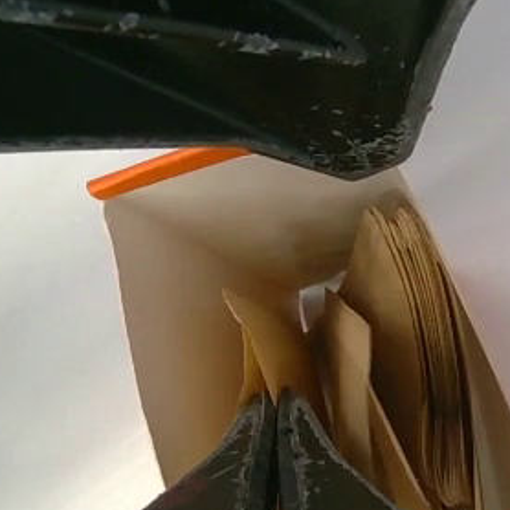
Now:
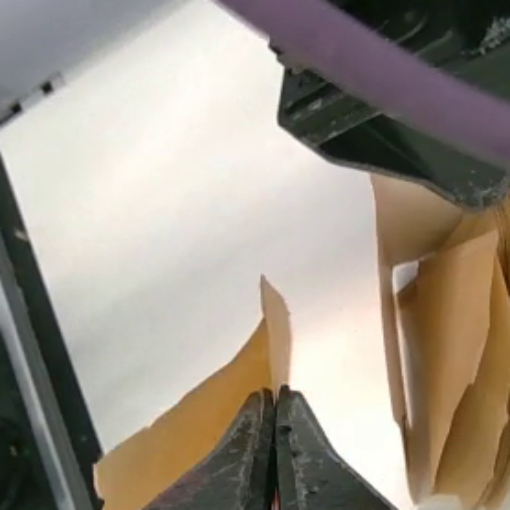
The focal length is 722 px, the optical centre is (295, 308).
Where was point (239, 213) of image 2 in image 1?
[60, 212]
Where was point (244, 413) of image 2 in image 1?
on the gripper
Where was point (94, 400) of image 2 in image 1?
out of view
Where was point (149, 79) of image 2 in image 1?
out of view
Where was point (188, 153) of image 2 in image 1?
out of view
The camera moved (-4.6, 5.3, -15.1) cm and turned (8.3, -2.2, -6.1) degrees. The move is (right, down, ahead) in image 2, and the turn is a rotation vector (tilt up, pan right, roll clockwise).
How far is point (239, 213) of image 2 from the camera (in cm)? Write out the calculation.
Same point in image 1: (60, 212)
Lens distortion: small
Without the rotation = (60, 212) rotated by (-8.3, 2.2, 6.1) degrees = (98, 295)
Shift in x = 98 - 239 = -141 px
Pixels from centre = 98 - 295 = -197 px
Depth = (focal length * move right - pixels from centre * move ahead) / shift = (722 * (-4.6) - (-197) * (-15.1)) / (-141) = (-3321.2 - 2974.7) / (-141) = -6295.9 / (-141) = 44.7 cm
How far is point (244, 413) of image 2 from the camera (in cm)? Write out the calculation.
Same point in image 1: it moves with the camera, so can't triangulate
Estimated depth ~ 12.5 cm
